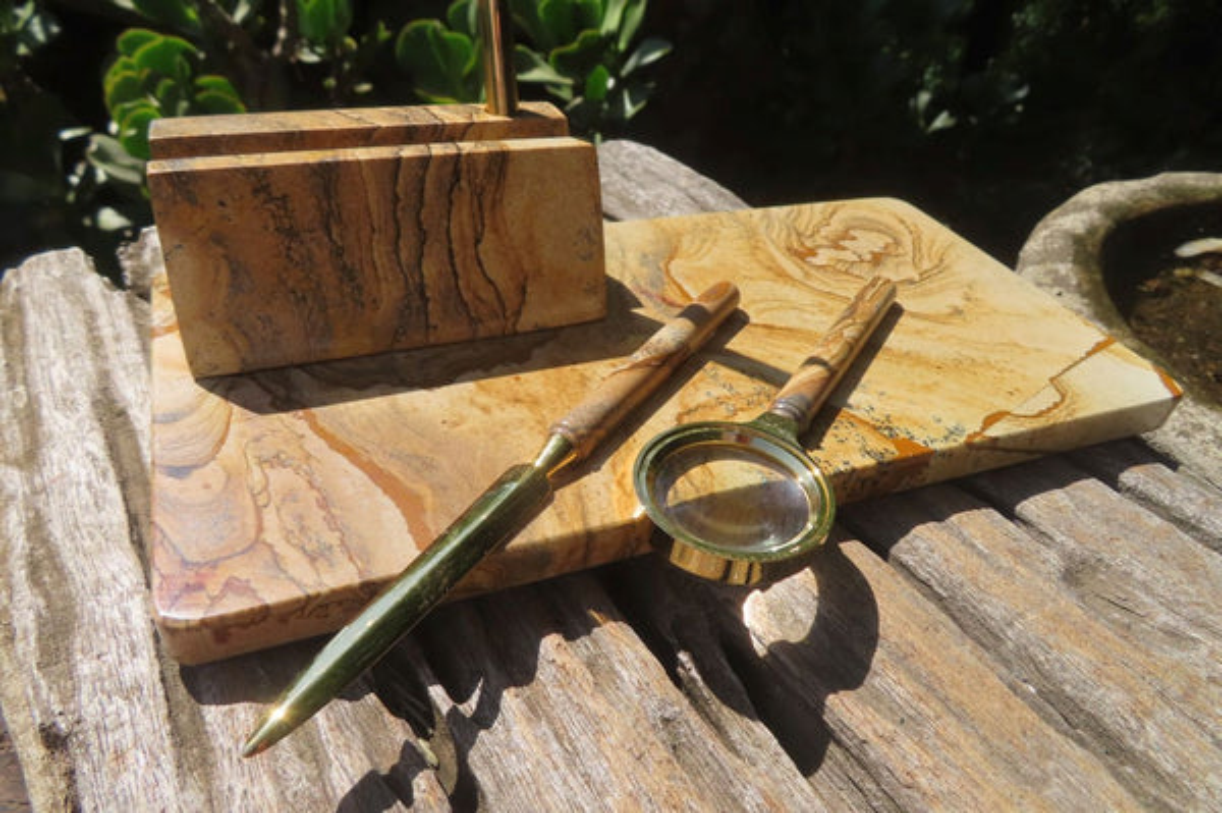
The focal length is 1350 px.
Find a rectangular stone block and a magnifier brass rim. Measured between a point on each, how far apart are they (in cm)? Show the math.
Rectangular stone block: at (373, 233), depth ≈ 39.3 cm
Magnifier brass rim: at (724, 555), depth ≈ 31.7 cm
Offset in the image plane ≈ 12.8 cm
Depth offset = 39.3 − 31.7 = 7.6 cm
Total distance = √(offset in the image plane² + depth offset²) = √(12.8² + 7.6²) = 14.9 cm
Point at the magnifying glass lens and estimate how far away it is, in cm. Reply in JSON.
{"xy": [732, 498], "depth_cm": 35.4}
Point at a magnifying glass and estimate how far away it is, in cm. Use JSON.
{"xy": [756, 469], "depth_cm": 36.1}
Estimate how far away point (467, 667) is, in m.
0.33
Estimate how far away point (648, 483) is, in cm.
34.1
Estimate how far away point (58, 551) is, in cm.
35.4
